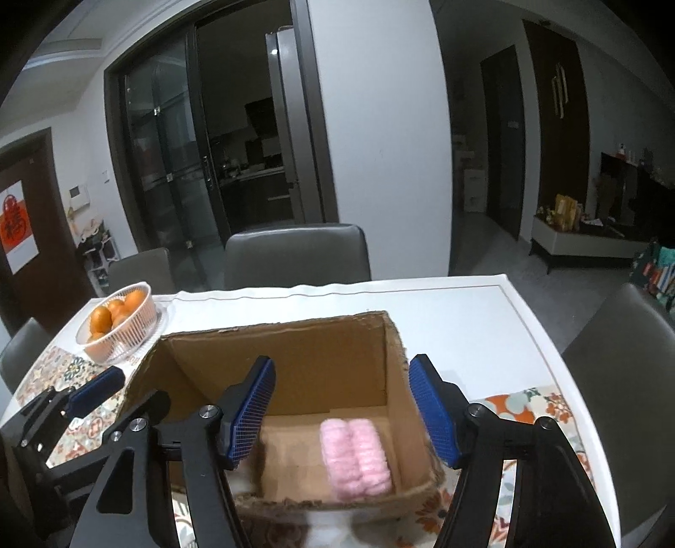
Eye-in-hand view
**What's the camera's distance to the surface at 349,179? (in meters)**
Approximately 1.173 m

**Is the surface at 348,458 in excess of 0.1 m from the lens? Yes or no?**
Yes

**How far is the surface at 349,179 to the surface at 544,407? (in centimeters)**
Approximately 118.5 cm

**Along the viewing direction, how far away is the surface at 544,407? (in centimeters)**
Approximately 23.1 cm

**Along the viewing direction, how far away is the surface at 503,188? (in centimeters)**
Approximately 238.8 cm

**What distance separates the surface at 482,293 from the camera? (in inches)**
Approximately 17.7 in

